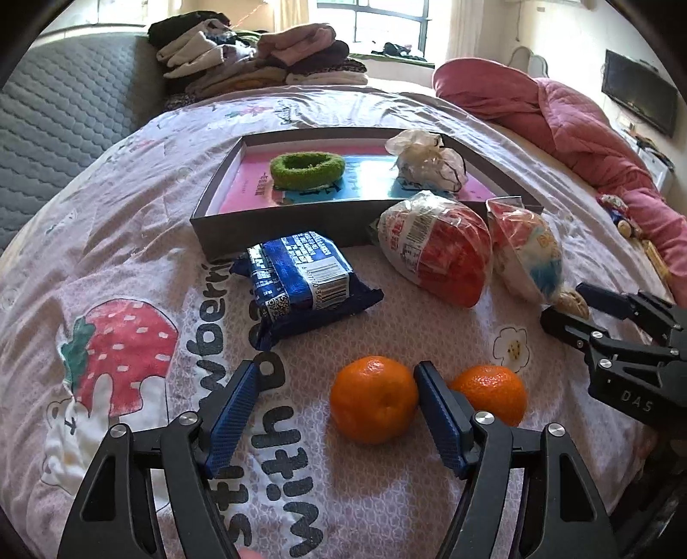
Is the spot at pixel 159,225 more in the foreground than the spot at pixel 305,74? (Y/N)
Y
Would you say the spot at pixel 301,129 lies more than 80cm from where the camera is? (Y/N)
N
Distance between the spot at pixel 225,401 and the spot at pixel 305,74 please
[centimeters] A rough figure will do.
That's roughly 129cm.
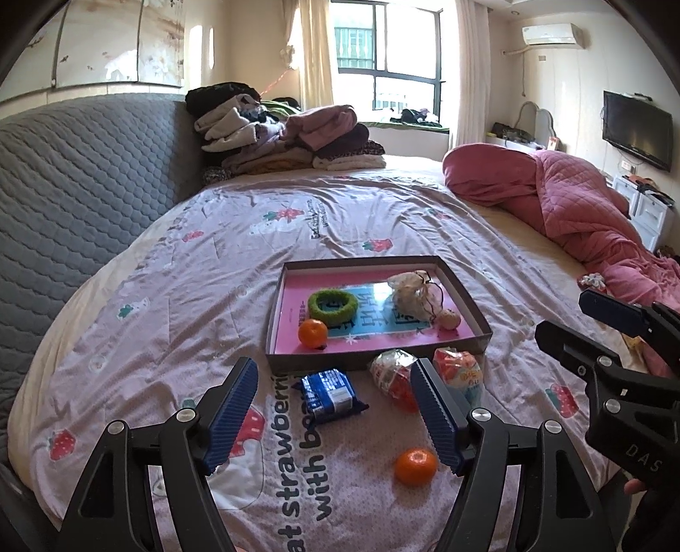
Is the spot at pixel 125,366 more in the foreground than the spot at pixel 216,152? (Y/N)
Y
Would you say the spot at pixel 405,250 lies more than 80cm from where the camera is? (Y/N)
N
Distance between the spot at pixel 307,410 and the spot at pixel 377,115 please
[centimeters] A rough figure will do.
That's roughly 324cm.
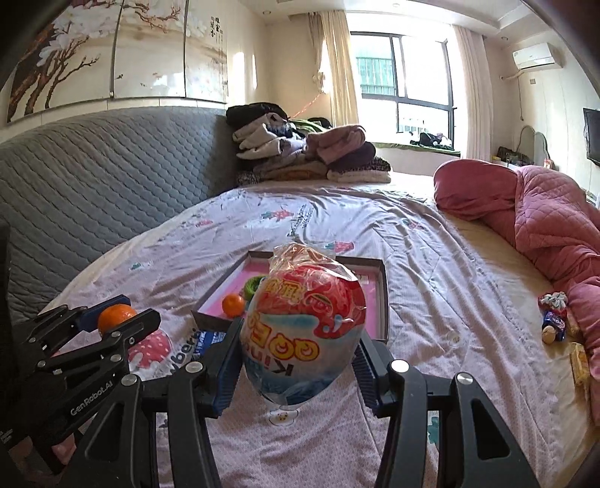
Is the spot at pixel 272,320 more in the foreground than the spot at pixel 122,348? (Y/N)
Y
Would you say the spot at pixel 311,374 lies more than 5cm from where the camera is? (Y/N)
Y
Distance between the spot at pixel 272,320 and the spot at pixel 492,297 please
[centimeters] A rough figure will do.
That's roughly 47cm.
